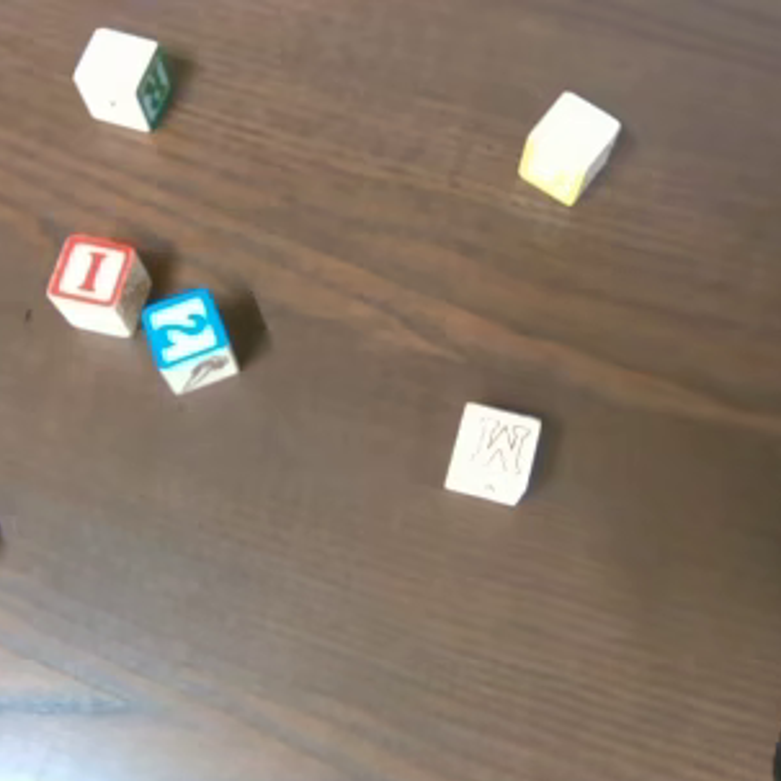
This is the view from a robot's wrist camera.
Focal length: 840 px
Which side edge of the image does the pale block at (493, 462) manage to be nearer to than the red-printed block at (101, 282), left or right?
=> right
Does moving the red-printed block at (101, 282) to the image centre require increasing its x-coordinate?
=> yes
